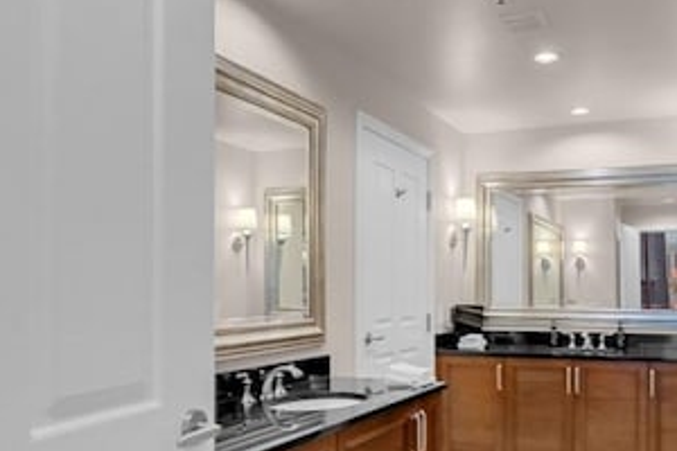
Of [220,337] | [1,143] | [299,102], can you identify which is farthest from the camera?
[299,102]

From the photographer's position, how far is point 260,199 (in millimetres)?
2909

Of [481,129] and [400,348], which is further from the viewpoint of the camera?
[481,129]

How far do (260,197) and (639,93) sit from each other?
2.42 meters

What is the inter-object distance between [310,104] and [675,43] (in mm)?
1781

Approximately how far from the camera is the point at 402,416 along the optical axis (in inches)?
98.7

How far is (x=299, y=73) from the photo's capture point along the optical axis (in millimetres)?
3122

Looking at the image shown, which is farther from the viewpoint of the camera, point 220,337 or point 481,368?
point 481,368

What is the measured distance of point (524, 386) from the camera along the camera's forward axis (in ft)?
13.3

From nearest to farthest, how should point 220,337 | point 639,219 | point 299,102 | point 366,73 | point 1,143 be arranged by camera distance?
1. point 1,143
2. point 220,337
3. point 299,102
4. point 366,73
5. point 639,219

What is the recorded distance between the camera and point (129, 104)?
3.88 ft

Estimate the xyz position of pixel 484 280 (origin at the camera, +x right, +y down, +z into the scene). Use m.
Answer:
(1.11, 0.42, 4.84)

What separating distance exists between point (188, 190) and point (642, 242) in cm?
381

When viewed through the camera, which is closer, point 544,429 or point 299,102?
point 299,102

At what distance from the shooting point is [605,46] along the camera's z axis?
10.3ft

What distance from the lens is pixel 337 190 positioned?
3.31m

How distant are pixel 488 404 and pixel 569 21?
2.46 meters

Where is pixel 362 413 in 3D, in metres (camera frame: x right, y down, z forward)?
(0.09, 0.65, 2.22)

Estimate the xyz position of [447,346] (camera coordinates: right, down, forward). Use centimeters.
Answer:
(76, 83, 441)

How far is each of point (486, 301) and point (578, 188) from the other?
108 centimetres

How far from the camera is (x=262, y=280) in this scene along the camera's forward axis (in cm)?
286

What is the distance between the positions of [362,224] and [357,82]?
744 millimetres

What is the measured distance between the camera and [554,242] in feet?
15.2
